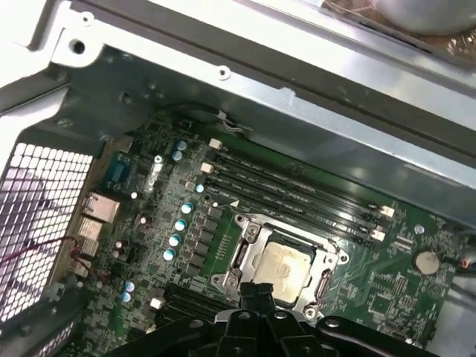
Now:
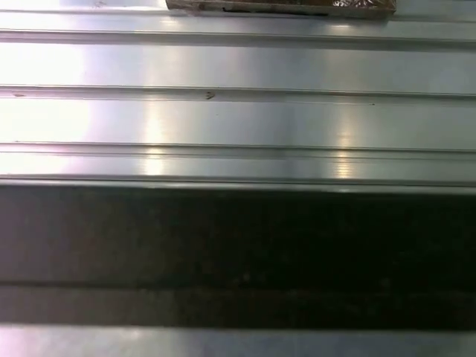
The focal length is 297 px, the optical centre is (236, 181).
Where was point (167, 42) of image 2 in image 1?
[309, 30]
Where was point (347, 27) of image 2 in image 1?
[441, 66]
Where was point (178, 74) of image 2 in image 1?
[308, 56]
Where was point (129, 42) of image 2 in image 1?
[282, 20]
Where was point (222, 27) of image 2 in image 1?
[352, 33]
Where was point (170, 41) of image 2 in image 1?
[312, 30]
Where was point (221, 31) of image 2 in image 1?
[350, 36]
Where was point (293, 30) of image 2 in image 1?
[401, 54]
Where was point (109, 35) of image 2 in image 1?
[270, 9]
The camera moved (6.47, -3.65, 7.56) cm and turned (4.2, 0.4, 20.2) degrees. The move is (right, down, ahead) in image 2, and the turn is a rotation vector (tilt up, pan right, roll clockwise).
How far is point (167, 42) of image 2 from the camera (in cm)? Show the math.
In image 1: (309, 30)
Lens distortion: small
Corrected for the turn = (309, 30) rotated by (-4.2, -0.4, -20.2) degrees = (253, 41)
Disparity in x = 253 − 167 = 86 px
Pixels from centre = 253 − 236 = 17 px
Depth = (focal length × move right − pixels from centre × move ahead) / disparity = (297 × 6.47 − 17 × 7.56) / 86 = (1921.59 − 128.52) / 86 = 1793.07 / 86 = 20.8 cm
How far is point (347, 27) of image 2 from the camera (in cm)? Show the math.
In image 1: (441, 66)
Lens distortion: small
Corrected for the turn = (441, 66) rotated by (-4.2, -0.4, -20.2) degrees = (385, 30)
Disparity in x = 385 − 347 = 38 px
Pixels from centre = 385 − 236 = 149 px
Depth = (focal length × move right − pixels from centre × move ahead) / disparity = (297 × 6.47 − 149 × 7.56) / 38 = (1921.59 − 1126.44) / 38 = 795.15 / 38 = 20.9 cm
